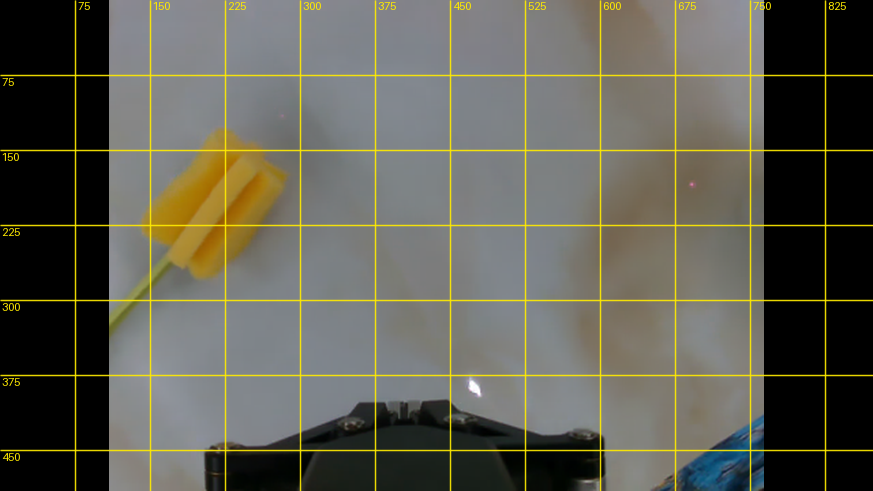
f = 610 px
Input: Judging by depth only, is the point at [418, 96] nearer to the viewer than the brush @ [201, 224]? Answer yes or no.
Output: No.
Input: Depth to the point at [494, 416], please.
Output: 37.0 centimeters, roughly.
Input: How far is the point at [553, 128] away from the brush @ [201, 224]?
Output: Somewhere around 20.9 centimeters.
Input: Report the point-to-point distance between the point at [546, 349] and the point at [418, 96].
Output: Approximately 17.0 centimeters.
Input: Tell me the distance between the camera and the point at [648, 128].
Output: Somewhere near 37.6 centimeters.
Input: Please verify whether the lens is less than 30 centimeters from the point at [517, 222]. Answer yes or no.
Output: No.
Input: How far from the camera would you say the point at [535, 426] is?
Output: It's about 37.1 centimeters away.
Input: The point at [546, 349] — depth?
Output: Roughly 37.2 centimeters.
